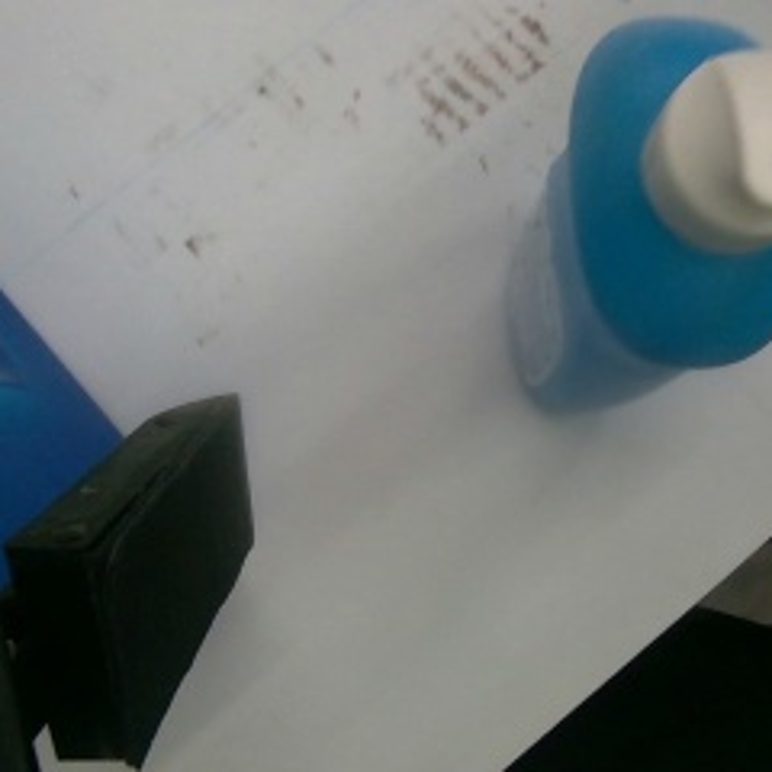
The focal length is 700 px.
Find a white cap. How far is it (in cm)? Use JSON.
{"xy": [741, 162], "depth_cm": 10.9}
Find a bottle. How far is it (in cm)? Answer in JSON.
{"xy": [661, 268], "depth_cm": 13.4}
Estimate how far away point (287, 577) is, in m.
0.293
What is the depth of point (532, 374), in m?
0.282
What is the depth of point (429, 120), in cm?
30.7
